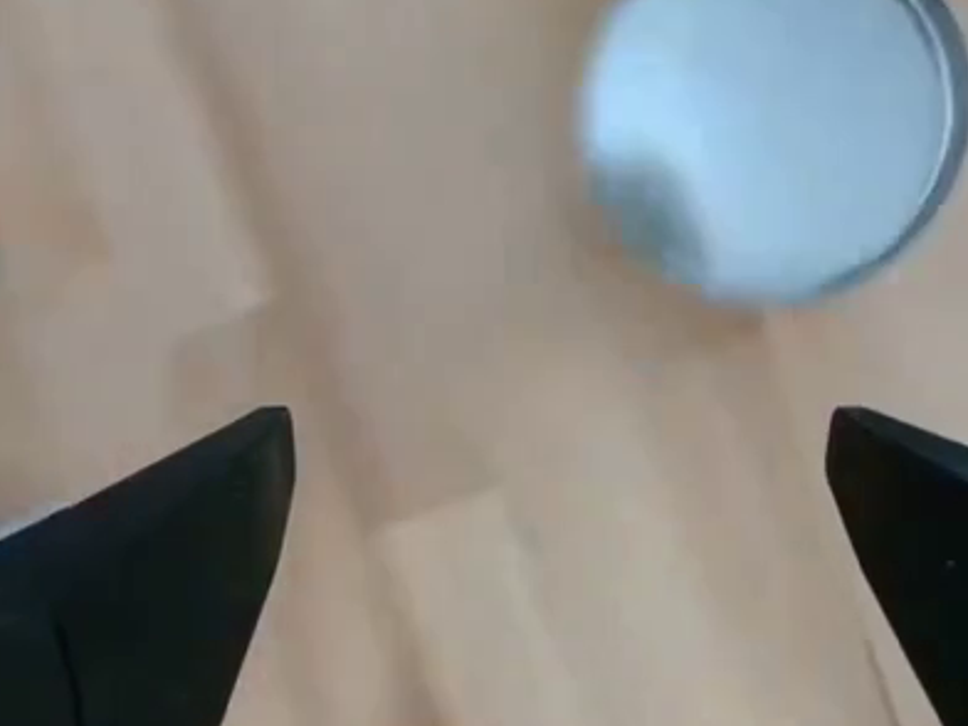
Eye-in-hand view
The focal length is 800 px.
Q: Where does the can sit relative to the end effector, in its frame, along all three axes (m)? A rough figure will do.
A: Right 0.04 m, up 0.04 m and forward 0.05 m
